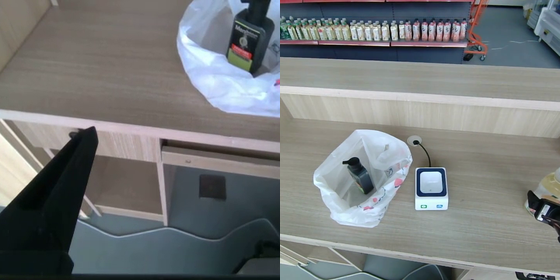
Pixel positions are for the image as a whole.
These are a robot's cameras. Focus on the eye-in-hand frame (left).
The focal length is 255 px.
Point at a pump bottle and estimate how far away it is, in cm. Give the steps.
Location: (249, 39)
Edge pixels: (233, 27), (269, 40)
Apparent span = √((269 − 233)² + (40 − 27)²) = 38 px
Actual span ≈ 6.6 cm
Depth = focal length × actual span / apparent span = 255 × 6.6 / 38 = 44.3 cm
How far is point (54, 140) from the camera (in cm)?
53.5
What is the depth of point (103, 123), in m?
0.424
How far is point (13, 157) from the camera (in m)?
0.608
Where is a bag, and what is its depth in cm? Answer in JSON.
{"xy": [233, 78], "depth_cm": 38.3}
